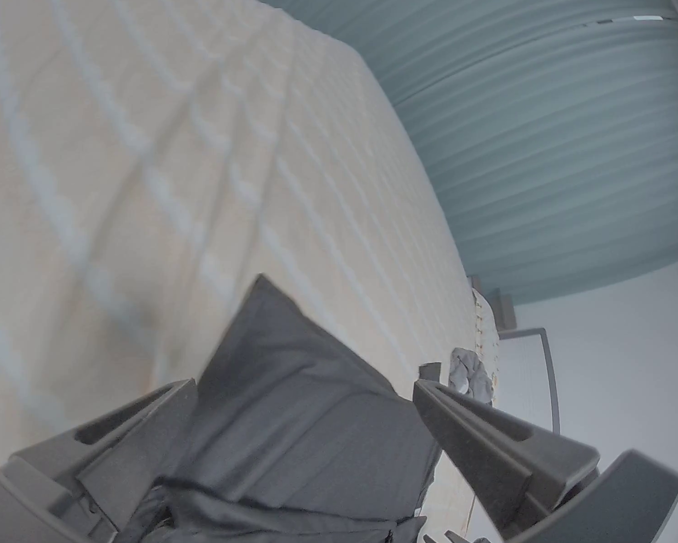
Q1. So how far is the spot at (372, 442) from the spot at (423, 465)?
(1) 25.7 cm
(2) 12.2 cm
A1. (1) 25.7 cm

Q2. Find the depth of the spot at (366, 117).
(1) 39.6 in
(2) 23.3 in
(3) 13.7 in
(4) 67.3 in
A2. (2) 23.3 in

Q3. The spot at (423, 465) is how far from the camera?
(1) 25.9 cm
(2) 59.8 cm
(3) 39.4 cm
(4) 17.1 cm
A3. (3) 39.4 cm

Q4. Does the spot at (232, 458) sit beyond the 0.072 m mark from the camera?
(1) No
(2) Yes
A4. (2) Yes

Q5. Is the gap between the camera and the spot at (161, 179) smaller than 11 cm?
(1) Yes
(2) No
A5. (2) No

